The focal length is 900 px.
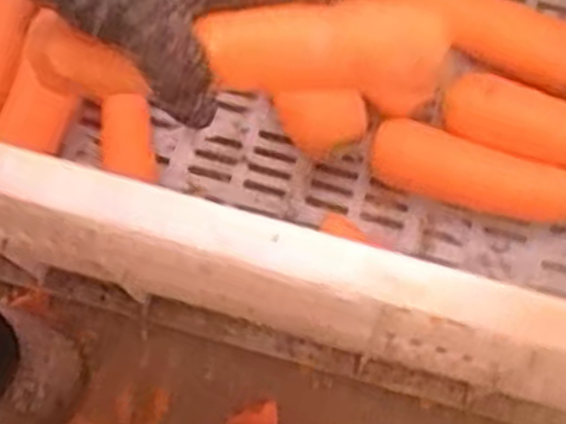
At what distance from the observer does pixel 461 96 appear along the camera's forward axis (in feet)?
1.908

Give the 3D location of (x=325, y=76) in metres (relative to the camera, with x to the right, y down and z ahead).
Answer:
(0.018, -0.059, 0.393)

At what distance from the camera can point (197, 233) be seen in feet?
1.001

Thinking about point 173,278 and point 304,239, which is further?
point 173,278

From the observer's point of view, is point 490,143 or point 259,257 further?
point 490,143

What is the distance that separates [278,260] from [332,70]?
0.117 m

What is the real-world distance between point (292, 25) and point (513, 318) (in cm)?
16.3

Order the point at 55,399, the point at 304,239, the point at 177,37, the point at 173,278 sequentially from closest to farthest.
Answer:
the point at 304,239, the point at 177,37, the point at 173,278, the point at 55,399

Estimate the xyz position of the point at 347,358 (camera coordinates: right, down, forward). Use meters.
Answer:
(0.041, 0.092, 0.563)

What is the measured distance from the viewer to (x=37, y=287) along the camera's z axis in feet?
1.905

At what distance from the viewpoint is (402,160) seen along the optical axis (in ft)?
1.958

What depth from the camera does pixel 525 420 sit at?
552mm

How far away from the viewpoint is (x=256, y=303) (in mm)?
490

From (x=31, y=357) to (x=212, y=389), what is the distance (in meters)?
0.113

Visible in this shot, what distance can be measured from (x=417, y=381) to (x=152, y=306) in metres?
0.174

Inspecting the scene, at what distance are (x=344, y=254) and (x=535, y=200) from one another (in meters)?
0.309

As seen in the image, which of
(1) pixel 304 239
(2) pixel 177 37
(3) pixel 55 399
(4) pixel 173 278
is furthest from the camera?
(3) pixel 55 399

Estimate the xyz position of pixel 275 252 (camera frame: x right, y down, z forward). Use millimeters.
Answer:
(-2, 14, 304)

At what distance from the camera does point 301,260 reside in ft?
0.996

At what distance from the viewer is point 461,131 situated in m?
0.582

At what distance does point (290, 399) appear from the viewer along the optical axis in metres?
0.572

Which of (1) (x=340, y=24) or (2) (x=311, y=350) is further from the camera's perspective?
(2) (x=311, y=350)

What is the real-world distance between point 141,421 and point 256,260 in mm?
296
